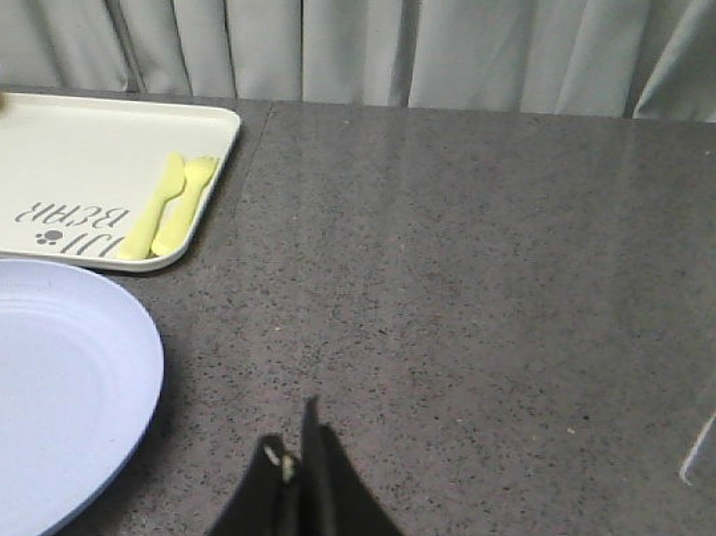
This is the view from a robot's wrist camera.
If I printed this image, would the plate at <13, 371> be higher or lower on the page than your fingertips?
The plate at <13, 371> is higher in the image.

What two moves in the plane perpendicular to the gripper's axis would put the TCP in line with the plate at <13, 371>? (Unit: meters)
It's 0.16 meters to the left and 0.10 meters down in the gripper's frame.

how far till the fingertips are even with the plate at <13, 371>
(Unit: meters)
Roughly 0.25 meters ahead of the tips.

